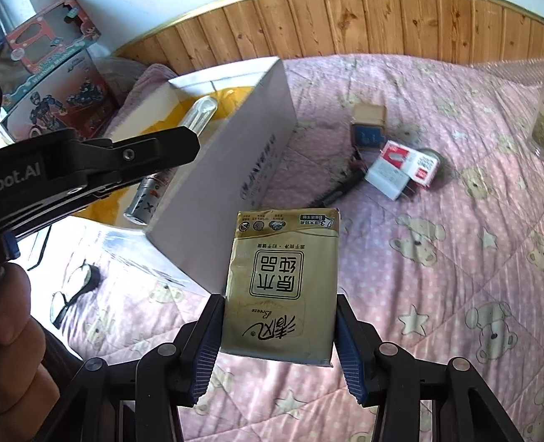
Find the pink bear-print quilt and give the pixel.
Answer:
[486,285]

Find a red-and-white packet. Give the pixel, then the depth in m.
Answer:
[407, 161], 0.268 m

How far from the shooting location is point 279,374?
191 mm

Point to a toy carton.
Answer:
[55, 80]

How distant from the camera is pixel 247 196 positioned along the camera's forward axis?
27.8 cm

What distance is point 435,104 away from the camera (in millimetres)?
354

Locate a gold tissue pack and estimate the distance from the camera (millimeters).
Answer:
(283, 280), 110 millimeters

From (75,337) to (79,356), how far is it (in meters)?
0.033

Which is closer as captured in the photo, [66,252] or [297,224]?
[297,224]

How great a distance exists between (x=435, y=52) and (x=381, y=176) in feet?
1.663

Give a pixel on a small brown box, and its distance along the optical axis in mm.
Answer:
(369, 128), 294 mm

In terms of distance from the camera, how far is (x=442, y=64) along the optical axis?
0.436m

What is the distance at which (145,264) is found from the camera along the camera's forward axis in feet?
0.779

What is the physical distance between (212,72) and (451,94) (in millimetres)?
444

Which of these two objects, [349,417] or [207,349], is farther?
[349,417]

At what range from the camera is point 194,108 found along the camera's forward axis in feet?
0.438

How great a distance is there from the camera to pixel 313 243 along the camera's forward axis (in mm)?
115

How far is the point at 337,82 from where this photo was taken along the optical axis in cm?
46.5

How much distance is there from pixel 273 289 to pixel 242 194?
172mm

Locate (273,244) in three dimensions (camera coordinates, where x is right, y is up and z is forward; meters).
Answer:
(0.001, -0.011, 0.119)

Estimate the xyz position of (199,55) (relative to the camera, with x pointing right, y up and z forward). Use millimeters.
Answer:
(-229, 526, 669)

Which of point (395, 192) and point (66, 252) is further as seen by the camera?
point (66, 252)
